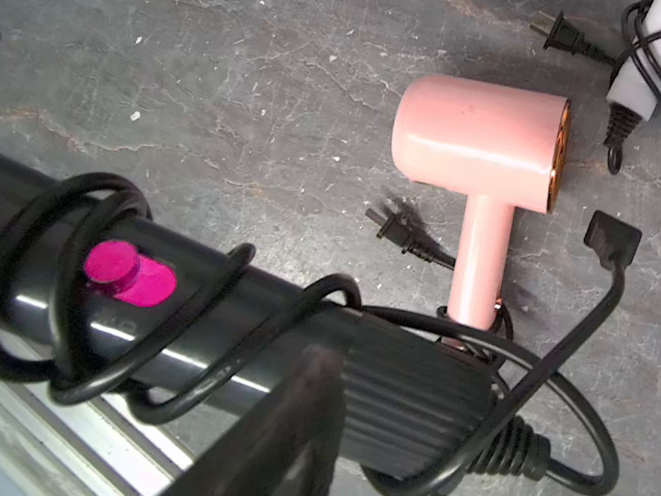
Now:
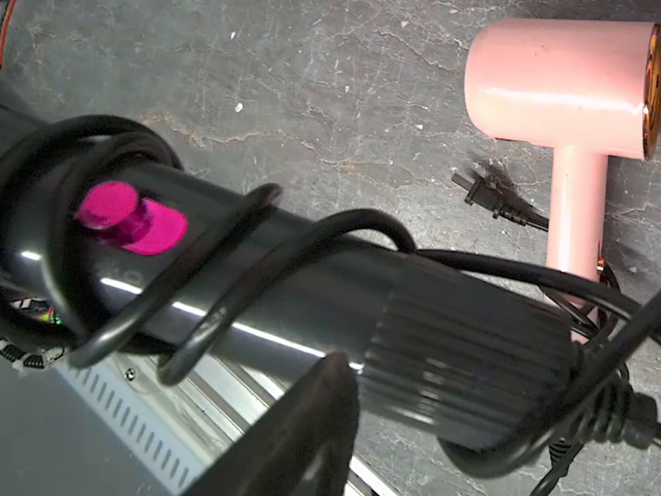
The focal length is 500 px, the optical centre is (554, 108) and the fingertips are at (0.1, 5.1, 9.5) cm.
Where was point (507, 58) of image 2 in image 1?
[436, 112]
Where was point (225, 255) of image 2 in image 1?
[211, 310]
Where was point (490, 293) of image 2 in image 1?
[426, 348]
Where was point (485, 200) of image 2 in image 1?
[396, 236]
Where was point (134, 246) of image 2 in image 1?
[124, 296]
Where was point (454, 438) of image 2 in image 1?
[382, 467]
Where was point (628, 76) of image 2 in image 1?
[541, 142]
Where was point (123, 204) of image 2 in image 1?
[125, 261]
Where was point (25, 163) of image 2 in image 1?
[38, 219]
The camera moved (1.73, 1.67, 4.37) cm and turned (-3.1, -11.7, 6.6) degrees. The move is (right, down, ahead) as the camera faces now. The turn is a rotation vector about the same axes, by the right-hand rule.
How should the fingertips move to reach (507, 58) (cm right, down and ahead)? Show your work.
Match in image 1: (436, 112)
Lens distortion: small, but non-square pixels can throw off triangulation
Depth ≈ 29.0 cm
Right of the camera ≈ -2.7 cm
Down from the camera ≈ -2.7 cm
Offset = (right, down, depth) − fingertips = (-2.7, -2.7, 29.0) − (0.1, 5.1, 9.5) = (-2.8, -7.8, 19.5) cm
Would the fingertips close on that exact spot? no
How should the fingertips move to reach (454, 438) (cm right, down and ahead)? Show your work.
Match in image 1: (382, 467)
Lens distortion: small
Without the rotation = (382, 467) rotated by (3.1, 11.7, -6.6) degrees = (531, 425)
Parallax in x = 531 − 454 = 77 px
Pixels from centre = 531 − 554 = -23 px
Depth = (focal length × move right − pixels from centre × move ahead) / parallax = (500 × 1.73 − (-23) × 4.37) / 77 = (865 − (-100.51)) / 77 = 965.51 / 77 = 12.5 cm
Right of the camera ≈ -2.5 cm
Down from the camera ≈ 7.7 cm
Offset = (right, down, depth) − fingertips = (-2.5, 7.7, 12.5) − (0.1, 5.1, 9.5) = (-2.6, 2.6, 3.0) cm
Would the fingertips close on that exact spot? no
